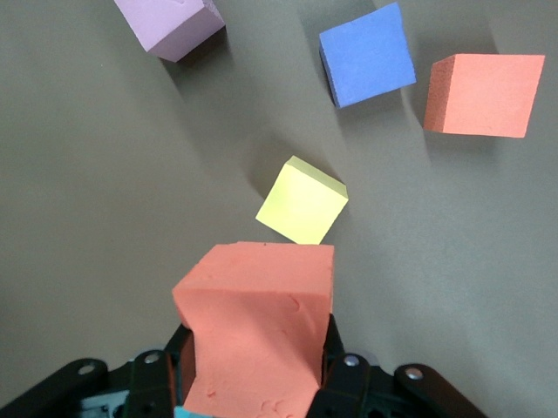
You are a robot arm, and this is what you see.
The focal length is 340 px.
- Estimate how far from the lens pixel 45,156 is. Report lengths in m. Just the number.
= 0.387
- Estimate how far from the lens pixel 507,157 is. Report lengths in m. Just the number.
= 0.322
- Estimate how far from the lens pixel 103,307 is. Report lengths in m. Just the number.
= 0.438
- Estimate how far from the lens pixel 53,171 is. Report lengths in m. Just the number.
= 0.392
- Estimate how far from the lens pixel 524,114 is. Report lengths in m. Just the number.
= 0.257
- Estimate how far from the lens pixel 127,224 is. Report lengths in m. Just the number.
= 0.398
